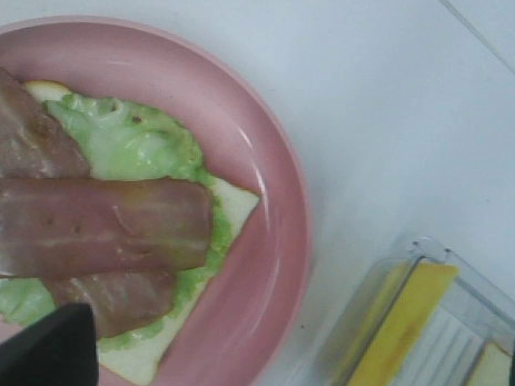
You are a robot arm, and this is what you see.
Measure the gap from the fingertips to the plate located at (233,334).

About 18.5 centimetres

